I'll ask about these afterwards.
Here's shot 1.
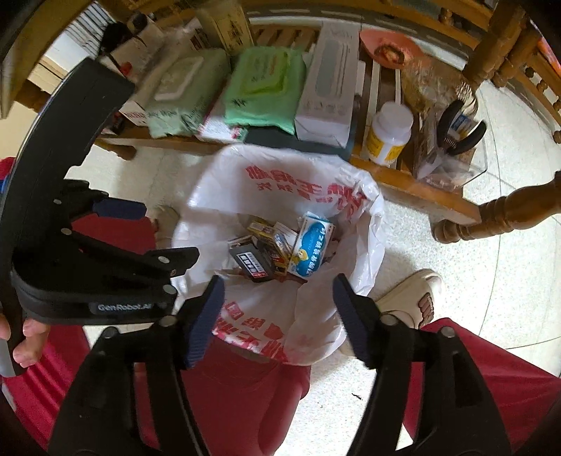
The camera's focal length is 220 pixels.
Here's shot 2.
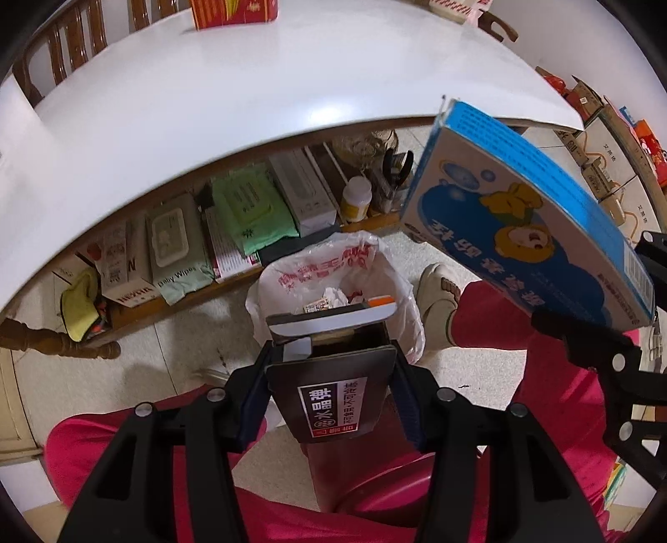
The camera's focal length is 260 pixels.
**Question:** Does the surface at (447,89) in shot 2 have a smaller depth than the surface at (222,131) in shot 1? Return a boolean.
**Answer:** True

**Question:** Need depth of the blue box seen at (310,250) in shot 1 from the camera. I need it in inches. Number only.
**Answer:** 15.0

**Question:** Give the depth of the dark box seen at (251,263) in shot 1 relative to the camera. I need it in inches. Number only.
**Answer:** 15.0

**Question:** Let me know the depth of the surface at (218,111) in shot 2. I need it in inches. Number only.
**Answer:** 4.0

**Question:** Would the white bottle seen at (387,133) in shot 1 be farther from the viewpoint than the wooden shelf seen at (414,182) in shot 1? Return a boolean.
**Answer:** False

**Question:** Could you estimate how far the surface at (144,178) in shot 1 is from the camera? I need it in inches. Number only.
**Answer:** 21.6

